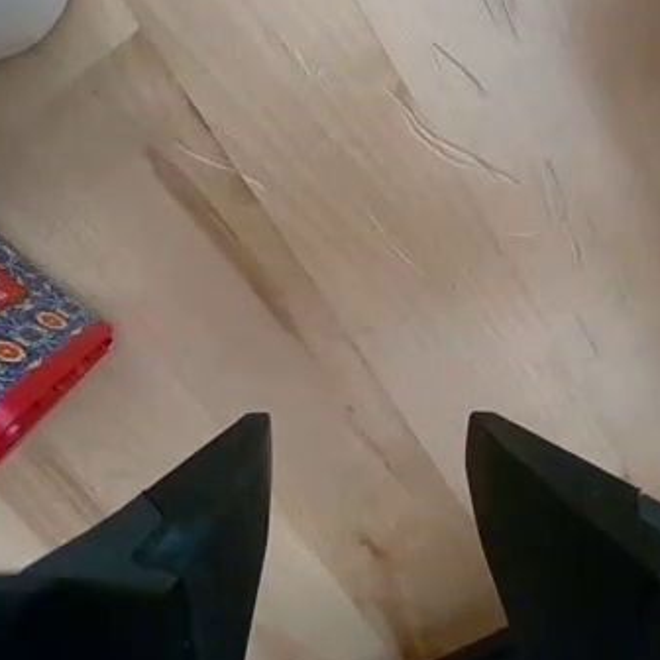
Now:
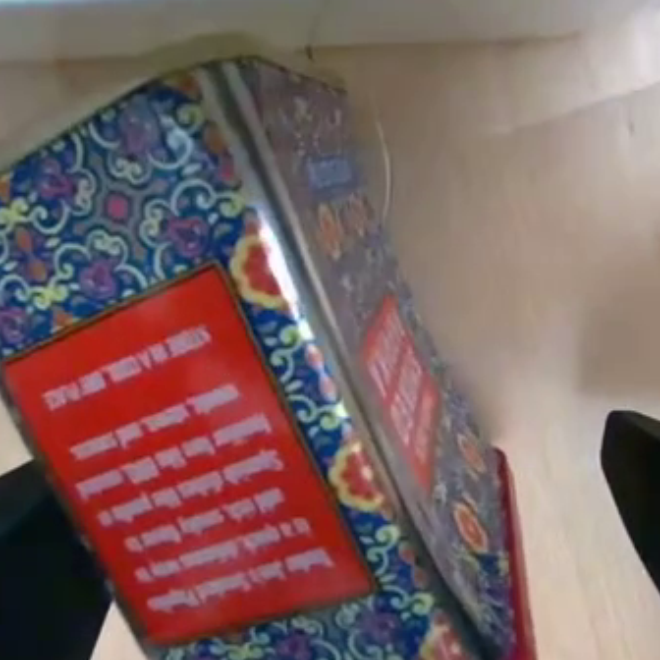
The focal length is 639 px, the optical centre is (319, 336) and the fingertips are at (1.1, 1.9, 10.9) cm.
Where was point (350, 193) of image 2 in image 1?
out of view
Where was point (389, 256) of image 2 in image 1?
out of view
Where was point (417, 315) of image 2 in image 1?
[7, 250]
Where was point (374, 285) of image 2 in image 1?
out of view
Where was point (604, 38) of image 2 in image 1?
[55, 41]
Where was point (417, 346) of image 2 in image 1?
[1, 268]
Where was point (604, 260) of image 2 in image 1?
[120, 184]
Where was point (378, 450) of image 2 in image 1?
out of view
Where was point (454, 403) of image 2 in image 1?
[50, 297]
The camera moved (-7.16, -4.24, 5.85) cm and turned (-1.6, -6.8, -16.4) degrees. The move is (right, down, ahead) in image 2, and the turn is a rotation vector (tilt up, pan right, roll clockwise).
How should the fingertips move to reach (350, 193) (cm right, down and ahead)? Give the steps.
Same point in image 1: out of view, so can't triangulate
Estimated depth: about 9.6 cm
Right of the camera = (x - centre x) * depth / focal length = (350 - 319) * 9.6 / 639 = 0.5 cm
Down from the camera = (y - centre y) * depth / focal length = (193 - 336) * 9.6 / 639 = -2.1 cm
From the fingertips = (right, down, depth) - fingertips = (0.5, -2.1, 9.6) - (1.1, 1.9, 10.9) = (-0.6, -4.0, -1.3) cm
Between the fingers? no
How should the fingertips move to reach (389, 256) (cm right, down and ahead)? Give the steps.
Same point in image 1: out of view, so can't triangulate
Estimated depth: about 11.3 cm
Right of the camera = (x - centre x) * depth / focal length = (389 - 319) * 11.3 / 639 = 1.2 cm
Down from the camera = (y - centre y) * depth / focal length = (256 - 336) * 11.3 / 639 = -1.4 cm
From the fingertips = (right, down, depth) - fingertips = (1.2, -1.4, 11.3) - (1.1, 1.9, 10.9) = (0.1, -3.3, 0.4) cm
Between the fingers? no
